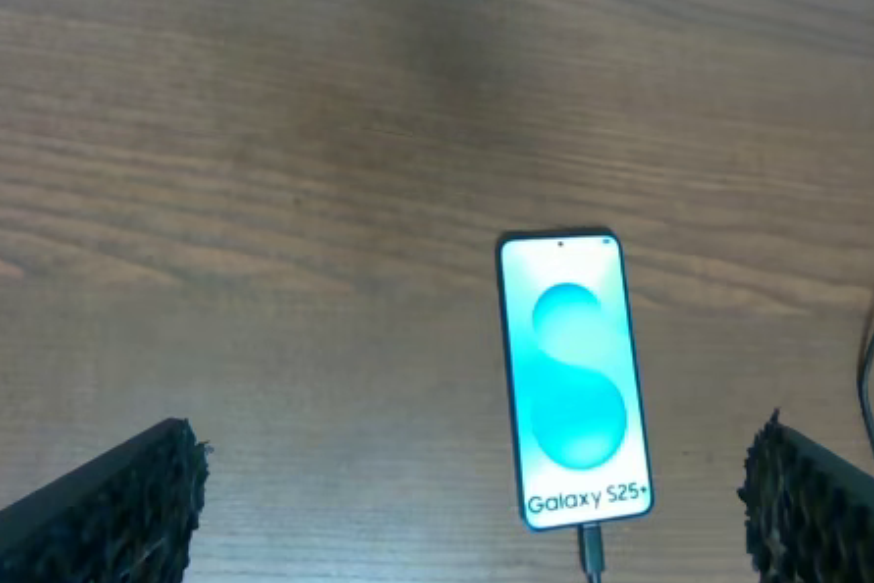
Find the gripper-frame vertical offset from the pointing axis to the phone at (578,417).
Down 172 millimeters.
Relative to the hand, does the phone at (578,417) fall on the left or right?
Right.
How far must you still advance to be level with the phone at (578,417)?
~199 millimeters.
